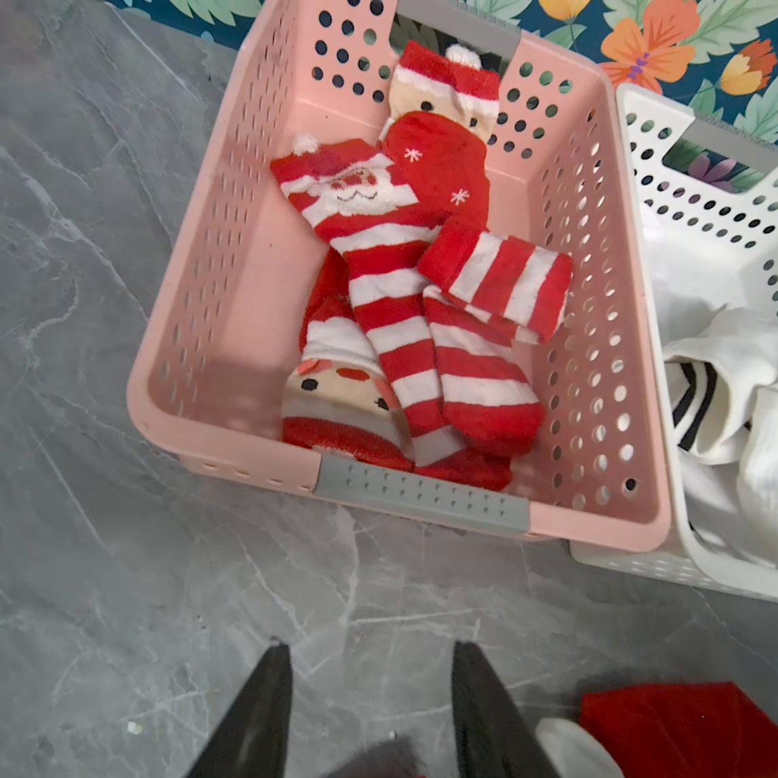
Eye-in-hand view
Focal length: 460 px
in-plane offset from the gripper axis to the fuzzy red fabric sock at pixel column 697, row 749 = right: 15.5 centimeters, then down: 15.1 centimeters
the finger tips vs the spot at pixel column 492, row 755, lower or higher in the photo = higher
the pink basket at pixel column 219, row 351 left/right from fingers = left: 8.5 centimeters
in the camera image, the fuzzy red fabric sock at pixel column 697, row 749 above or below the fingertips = below
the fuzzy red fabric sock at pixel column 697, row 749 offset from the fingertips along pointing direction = 6.5 centimeters
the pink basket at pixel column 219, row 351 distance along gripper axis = 16.5 centimeters
